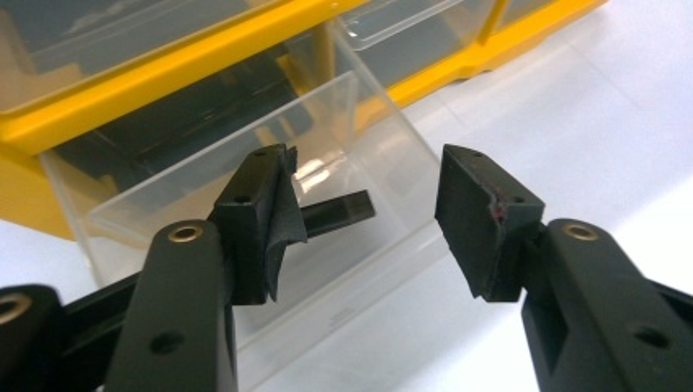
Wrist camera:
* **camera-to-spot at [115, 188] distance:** 16.4cm.
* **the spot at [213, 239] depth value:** 7.3cm.
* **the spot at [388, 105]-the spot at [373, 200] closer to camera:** The spot at [388, 105].
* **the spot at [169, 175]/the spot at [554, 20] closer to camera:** The spot at [169, 175].
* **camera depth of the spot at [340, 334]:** 19.9cm.
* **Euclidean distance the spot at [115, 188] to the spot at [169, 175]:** 5.2cm.
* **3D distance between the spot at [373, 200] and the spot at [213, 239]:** 16.1cm.
